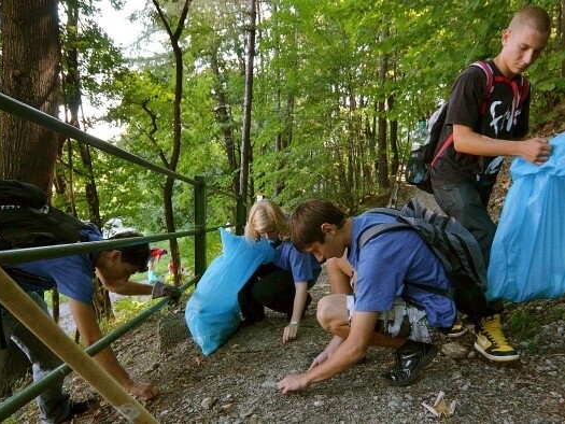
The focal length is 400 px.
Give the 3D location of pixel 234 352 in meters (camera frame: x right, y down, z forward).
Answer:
(-0.31, 0.91, 2.55)

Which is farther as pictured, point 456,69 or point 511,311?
point 456,69

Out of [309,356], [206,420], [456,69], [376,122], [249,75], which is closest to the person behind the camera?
[206,420]

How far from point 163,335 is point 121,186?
24.0ft

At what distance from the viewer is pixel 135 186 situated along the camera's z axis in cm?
968

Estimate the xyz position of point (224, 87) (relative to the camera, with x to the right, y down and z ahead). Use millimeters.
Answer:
(-2060, -4387, 13945)

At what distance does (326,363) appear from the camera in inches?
68.4

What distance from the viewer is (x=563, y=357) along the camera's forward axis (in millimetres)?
1997

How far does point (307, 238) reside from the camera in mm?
1832

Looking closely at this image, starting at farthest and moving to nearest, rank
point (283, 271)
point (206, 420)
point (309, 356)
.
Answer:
1. point (283, 271)
2. point (309, 356)
3. point (206, 420)

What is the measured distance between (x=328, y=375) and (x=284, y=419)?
0.28 metres

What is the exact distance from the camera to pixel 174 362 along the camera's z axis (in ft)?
8.33

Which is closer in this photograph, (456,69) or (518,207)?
(518,207)

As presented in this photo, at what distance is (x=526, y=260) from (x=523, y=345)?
54 cm

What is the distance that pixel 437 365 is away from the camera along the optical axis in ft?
6.82

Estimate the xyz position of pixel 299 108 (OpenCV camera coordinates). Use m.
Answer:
(0.42, -2.60, 9.94)

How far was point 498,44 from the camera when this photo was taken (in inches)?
147

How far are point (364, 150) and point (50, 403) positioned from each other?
353 inches

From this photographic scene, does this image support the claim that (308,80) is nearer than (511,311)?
No

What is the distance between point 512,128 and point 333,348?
5.00 ft

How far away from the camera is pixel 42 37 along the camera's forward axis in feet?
12.8

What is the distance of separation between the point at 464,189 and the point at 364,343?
1.01 meters

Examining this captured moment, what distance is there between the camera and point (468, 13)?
3.31 m
